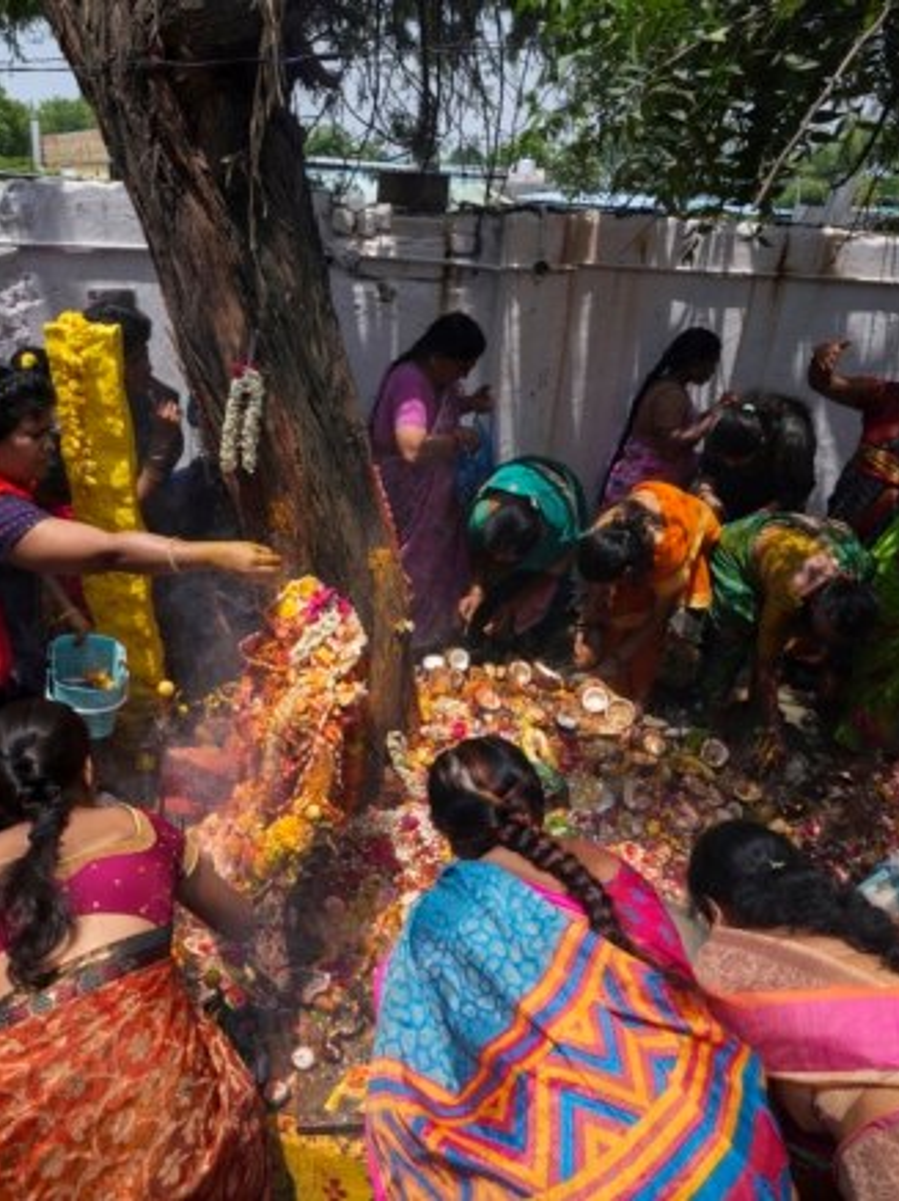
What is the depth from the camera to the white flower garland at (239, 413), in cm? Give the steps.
Edge pixels: (250, 364), (235, 476)
Physical size across the view ~ 33.8 cm
Size in the image = sqrt((250 - 235)**2 + (476 - 364)**2) = 113 px
Focal length ~ 890 px
Depth = focal length * physical size / size in the image = 890 * 33.8 / 113 = 266.2 cm
